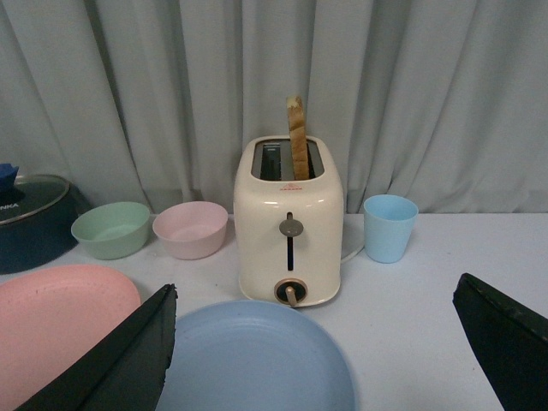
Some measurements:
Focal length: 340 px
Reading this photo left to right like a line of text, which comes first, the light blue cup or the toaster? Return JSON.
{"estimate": "the toaster"}

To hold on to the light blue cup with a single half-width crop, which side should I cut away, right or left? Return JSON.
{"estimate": "left"}

